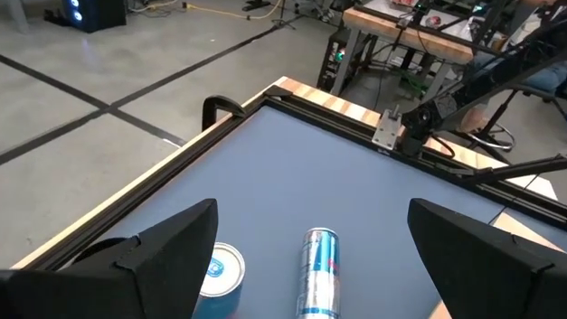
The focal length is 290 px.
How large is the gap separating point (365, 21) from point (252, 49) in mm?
1838

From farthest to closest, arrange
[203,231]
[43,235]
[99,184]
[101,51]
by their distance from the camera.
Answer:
1. [101,51]
2. [99,184]
3. [43,235]
4. [203,231]

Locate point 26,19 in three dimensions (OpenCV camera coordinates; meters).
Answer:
(-2.344, -1.279, 2.674)

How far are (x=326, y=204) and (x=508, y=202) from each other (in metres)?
0.412

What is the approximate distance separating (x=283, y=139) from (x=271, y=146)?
1.67 inches

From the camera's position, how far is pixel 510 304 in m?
0.063

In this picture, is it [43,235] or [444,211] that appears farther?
[43,235]

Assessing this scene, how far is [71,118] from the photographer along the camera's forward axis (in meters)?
1.724

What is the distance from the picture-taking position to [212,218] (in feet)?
0.322

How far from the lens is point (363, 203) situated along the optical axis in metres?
0.549

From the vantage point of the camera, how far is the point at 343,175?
23.66 inches

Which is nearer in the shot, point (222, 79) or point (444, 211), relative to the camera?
point (444, 211)

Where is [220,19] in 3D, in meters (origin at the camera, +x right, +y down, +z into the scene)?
(-0.848, -1.878, 3.915)

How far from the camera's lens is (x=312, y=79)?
113.42 inches

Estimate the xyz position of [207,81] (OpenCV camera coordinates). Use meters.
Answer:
(-0.630, -0.645, 2.432)

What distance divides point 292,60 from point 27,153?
2.503m

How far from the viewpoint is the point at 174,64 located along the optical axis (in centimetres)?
255.7

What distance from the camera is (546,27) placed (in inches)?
16.54

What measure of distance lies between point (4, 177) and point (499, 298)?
5.958ft

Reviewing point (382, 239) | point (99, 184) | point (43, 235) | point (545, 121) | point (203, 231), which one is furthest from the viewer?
point (545, 121)

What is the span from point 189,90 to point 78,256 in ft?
6.756

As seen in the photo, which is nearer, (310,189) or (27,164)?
(310,189)

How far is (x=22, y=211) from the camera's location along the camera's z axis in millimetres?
1205
